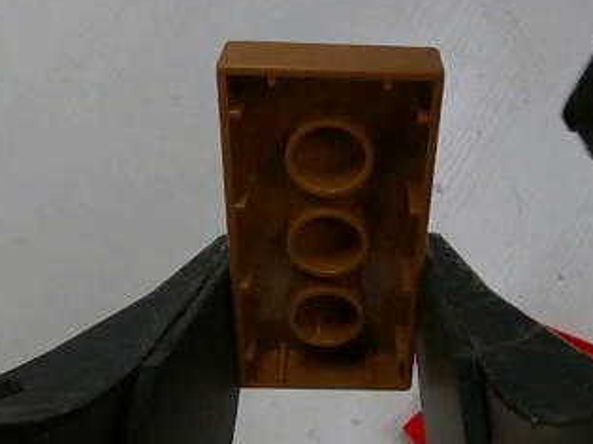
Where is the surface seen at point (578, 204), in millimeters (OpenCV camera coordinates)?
(123, -8, 313)

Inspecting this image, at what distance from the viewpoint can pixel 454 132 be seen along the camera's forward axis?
0.330 metres

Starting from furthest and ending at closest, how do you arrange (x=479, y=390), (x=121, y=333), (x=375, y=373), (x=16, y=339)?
1. (x=16, y=339)
2. (x=375, y=373)
3. (x=121, y=333)
4. (x=479, y=390)

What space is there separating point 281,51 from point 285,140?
0.015m

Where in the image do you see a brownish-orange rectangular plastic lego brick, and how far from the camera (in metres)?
[330, 215], 0.117 metres

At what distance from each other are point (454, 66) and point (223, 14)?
11.7 centimetres

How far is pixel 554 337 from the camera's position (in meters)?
0.090

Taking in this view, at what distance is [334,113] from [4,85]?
0.300 metres

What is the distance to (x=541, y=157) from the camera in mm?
321

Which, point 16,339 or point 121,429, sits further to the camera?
point 16,339

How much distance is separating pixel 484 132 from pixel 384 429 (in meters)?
0.136

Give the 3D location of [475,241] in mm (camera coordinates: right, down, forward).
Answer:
(77, 8, 314)

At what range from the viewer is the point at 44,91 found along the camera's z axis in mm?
362

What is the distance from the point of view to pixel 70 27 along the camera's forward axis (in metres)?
0.371

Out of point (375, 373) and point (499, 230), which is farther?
point (499, 230)

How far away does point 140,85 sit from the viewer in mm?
356

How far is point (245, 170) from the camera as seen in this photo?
11.6 centimetres

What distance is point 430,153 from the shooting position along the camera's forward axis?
107 millimetres
